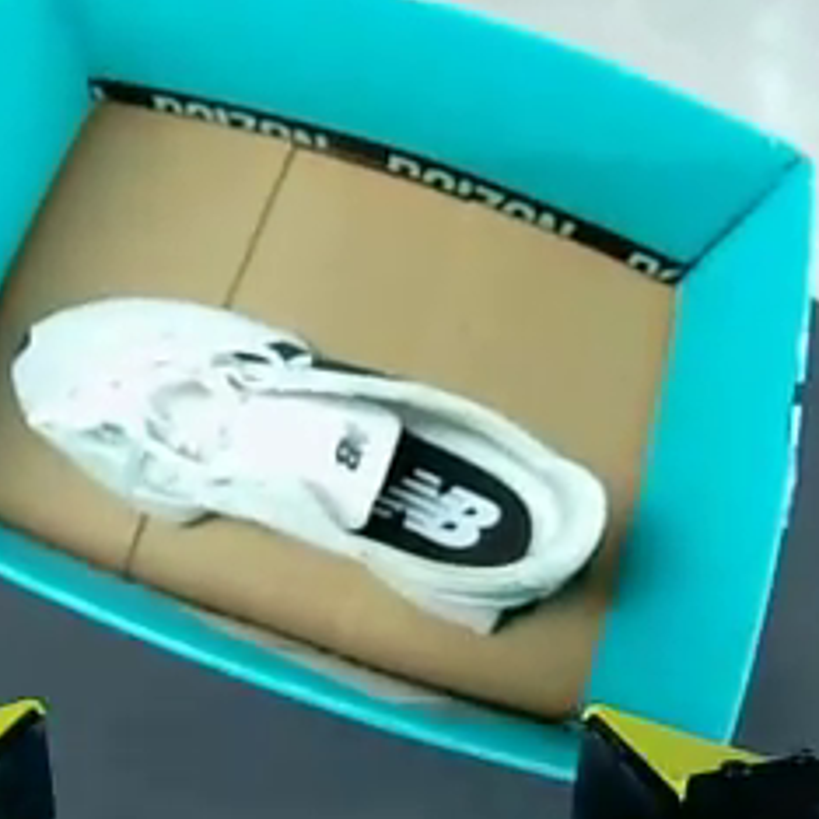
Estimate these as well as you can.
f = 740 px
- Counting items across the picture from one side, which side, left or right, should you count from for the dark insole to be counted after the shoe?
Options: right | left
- left
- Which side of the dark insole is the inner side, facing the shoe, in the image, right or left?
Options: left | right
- left
